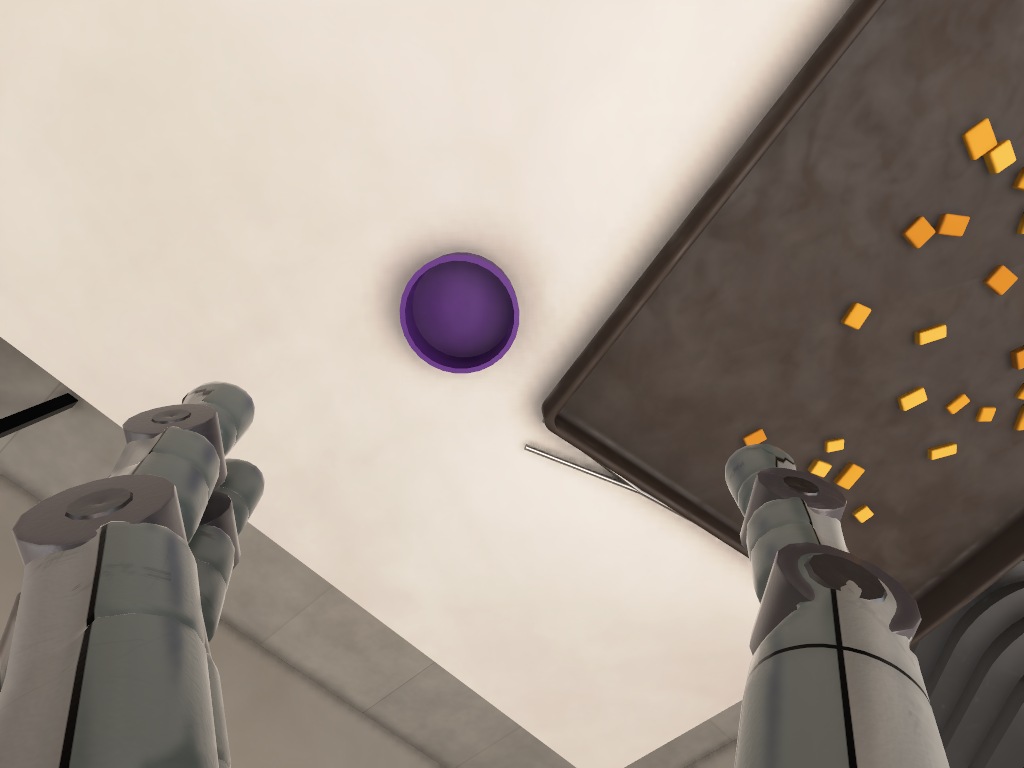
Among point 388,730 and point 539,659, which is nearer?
point 539,659

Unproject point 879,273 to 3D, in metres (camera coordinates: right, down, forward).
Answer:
(0.302, -0.091, 0.363)

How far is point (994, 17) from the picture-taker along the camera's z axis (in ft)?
1.00

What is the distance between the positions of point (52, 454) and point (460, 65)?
1553 millimetres

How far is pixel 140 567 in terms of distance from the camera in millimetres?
54

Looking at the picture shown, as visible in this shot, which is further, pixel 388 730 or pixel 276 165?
pixel 388 730

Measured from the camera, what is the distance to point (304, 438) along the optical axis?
0.40 meters

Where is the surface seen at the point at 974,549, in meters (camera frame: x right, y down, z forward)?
(0.482, 0.172, 0.461)

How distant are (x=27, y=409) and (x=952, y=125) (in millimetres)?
1646

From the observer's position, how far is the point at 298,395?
0.39 meters

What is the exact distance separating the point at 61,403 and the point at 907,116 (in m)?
1.64

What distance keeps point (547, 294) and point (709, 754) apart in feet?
7.07

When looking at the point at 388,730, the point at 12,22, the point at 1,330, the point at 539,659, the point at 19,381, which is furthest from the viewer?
the point at 388,730

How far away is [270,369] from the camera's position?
1.236 feet

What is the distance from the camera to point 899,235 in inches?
13.91

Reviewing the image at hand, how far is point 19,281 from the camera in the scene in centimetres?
34.6

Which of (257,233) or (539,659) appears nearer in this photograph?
(257,233)

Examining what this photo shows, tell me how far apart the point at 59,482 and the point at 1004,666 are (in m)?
1.94

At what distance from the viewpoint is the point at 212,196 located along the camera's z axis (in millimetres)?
331

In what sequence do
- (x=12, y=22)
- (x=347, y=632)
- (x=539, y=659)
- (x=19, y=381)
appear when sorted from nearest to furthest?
1. (x=12, y=22)
2. (x=539, y=659)
3. (x=19, y=381)
4. (x=347, y=632)

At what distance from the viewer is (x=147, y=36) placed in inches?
11.68

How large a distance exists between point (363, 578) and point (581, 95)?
0.47 metres

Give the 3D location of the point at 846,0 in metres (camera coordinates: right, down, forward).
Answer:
(0.230, -0.264, 0.304)
